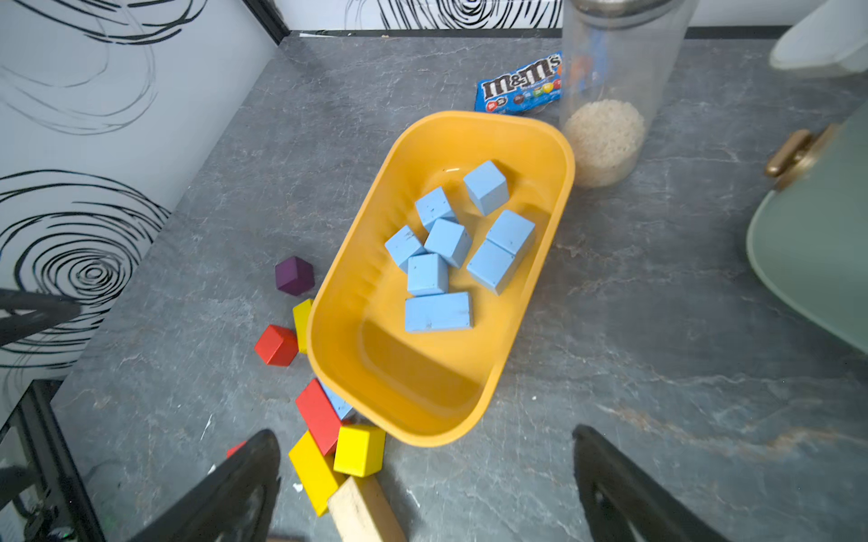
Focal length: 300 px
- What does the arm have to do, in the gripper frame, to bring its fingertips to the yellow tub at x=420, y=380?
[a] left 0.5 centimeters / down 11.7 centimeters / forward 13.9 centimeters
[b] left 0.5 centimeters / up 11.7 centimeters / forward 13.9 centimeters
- [a] left 0.5 centimeters / down 11.7 centimeters / forward 13.9 centimeters
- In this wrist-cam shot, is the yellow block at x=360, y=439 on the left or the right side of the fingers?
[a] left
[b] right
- [a] left
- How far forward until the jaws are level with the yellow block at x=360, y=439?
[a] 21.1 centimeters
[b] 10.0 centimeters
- [b] 10.0 centimeters
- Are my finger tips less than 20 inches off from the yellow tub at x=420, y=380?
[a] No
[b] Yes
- [b] Yes
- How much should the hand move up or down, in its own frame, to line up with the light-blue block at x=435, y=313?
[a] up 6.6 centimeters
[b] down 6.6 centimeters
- [b] down 6.6 centimeters
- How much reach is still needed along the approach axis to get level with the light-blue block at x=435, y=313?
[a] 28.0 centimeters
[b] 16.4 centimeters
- [b] 16.4 centimeters
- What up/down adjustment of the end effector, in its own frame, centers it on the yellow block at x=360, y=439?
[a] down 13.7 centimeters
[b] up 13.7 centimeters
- [a] down 13.7 centimeters
